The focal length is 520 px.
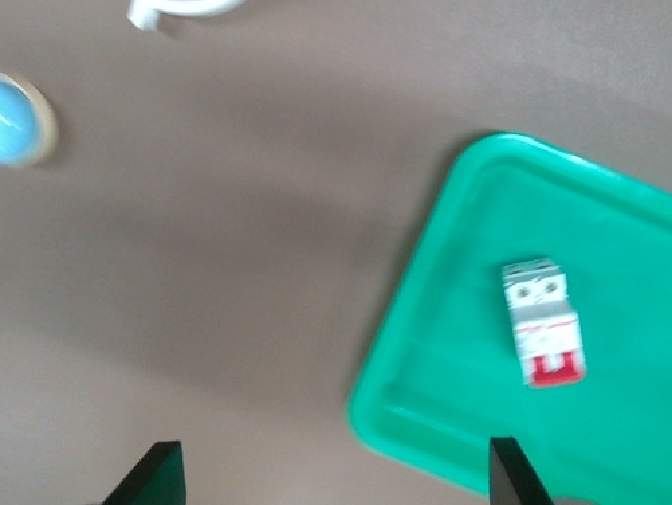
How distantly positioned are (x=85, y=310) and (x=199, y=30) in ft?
0.81

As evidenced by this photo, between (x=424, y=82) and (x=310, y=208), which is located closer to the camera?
(x=424, y=82)

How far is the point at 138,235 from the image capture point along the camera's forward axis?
1.357ft

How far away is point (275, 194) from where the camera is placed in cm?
38.1

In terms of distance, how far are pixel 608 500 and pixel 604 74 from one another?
1.090 ft

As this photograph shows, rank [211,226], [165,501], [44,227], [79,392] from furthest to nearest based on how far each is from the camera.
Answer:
[79,392]
[44,227]
[211,226]
[165,501]

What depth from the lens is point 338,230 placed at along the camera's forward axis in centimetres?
38.1

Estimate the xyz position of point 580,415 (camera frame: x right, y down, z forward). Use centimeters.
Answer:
(19.1, 12.8, 39.1)

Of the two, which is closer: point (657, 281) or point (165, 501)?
point (165, 501)

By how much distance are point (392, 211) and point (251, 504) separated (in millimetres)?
311

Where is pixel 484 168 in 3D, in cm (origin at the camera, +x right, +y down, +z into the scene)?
(9.6, -5.4, 32.8)

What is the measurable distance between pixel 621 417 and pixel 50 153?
0.48 metres

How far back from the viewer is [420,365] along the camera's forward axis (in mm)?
402

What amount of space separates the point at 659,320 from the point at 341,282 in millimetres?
232

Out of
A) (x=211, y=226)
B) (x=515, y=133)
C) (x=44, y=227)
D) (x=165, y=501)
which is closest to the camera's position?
(x=165, y=501)

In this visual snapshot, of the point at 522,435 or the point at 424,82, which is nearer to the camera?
the point at 424,82

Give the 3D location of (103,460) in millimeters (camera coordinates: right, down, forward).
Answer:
(-218, 195, 498)

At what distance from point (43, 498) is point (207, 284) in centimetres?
31.2

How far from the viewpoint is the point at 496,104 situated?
1.092ft

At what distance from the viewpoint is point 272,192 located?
1.251 ft

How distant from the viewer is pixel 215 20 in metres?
0.35

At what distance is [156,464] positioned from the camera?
5.32 inches

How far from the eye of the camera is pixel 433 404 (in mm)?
410
